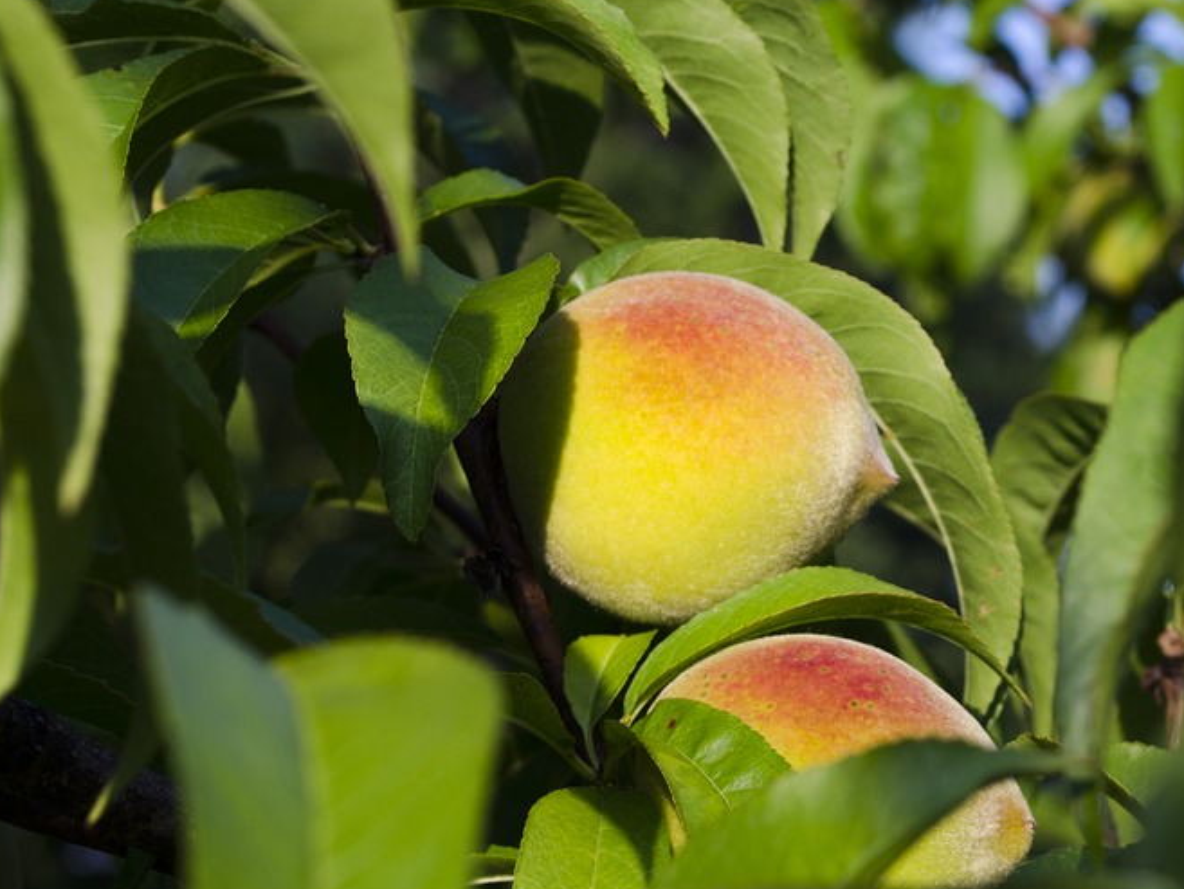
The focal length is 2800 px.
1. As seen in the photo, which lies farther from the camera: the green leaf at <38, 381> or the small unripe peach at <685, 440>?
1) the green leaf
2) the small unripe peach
2
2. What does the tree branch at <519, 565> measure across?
0.6 cm
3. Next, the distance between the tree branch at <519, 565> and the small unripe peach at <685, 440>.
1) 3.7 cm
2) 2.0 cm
1
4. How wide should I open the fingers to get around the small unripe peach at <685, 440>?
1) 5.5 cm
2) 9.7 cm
1
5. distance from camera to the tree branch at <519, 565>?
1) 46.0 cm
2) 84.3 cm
1
